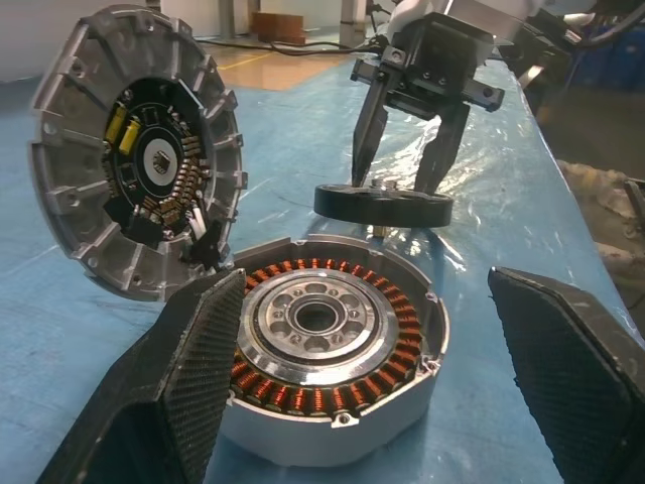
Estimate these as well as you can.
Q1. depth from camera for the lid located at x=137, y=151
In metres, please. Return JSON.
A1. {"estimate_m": 0.120}

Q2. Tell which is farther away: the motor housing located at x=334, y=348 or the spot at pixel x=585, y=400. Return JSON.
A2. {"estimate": "motor housing located at x=334, y=348"}

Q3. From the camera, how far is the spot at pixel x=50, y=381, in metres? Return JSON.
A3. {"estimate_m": 0.144}

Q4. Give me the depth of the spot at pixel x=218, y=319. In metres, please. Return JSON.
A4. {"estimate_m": 0.084}

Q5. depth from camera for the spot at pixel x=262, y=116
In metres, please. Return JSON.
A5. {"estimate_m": 0.449}

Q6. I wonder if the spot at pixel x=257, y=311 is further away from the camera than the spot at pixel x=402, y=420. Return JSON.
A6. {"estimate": true}

